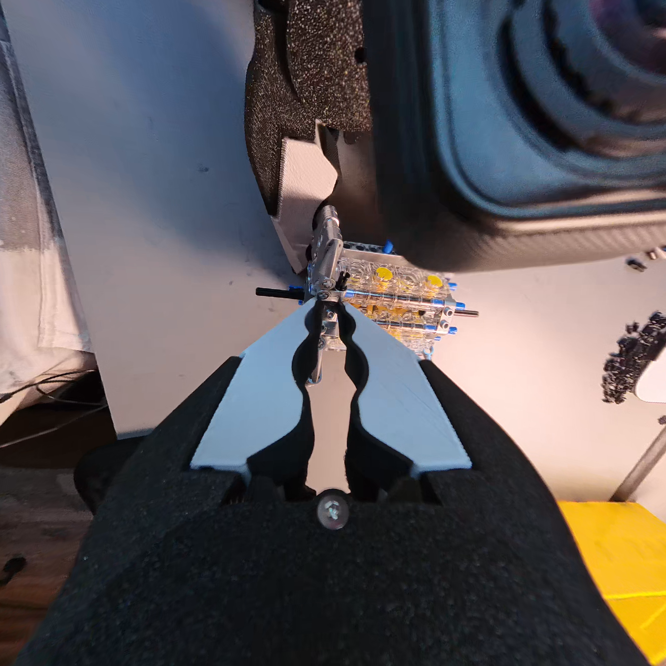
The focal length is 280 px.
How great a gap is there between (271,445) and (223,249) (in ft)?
0.54

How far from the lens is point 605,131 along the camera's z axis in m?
0.03

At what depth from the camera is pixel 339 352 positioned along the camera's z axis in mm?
238

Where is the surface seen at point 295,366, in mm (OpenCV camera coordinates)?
(-13, 11, 94)

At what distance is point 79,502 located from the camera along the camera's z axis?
125.0cm

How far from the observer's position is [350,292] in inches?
5.92

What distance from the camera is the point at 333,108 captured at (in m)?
0.09

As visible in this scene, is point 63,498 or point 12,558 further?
point 12,558

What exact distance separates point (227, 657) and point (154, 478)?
3.6cm

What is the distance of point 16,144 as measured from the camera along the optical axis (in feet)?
0.51

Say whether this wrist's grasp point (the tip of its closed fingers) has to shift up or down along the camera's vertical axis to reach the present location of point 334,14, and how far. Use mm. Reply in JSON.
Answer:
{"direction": "up", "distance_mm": 68}

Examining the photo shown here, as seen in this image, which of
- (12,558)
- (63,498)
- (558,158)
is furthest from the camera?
(12,558)

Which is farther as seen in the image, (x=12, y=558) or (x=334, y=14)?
(x=12, y=558)

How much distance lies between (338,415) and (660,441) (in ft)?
1.29

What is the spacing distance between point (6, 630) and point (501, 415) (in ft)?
9.53

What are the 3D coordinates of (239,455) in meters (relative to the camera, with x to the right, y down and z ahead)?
(-0.022, 0.029, 0.065)

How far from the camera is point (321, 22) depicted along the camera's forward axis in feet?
0.24

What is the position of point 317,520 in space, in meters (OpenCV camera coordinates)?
(-0.003, 0.034, 0.051)

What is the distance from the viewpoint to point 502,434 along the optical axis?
0.07 meters

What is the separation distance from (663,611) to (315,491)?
1.540 ft

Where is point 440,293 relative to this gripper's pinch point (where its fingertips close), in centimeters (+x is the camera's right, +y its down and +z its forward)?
(6.3, -0.9, 1.3)

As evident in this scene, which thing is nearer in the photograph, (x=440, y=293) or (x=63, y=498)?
(x=440, y=293)

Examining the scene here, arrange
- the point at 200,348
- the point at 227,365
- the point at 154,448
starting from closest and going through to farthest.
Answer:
the point at 154,448
the point at 227,365
the point at 200,348

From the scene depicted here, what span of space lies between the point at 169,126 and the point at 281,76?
0.385 feet

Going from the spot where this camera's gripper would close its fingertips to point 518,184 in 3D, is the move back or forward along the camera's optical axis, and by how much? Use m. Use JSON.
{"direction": "back", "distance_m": 0.118}

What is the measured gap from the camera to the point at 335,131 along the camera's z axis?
0.483ft

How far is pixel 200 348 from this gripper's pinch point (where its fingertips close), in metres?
0.13
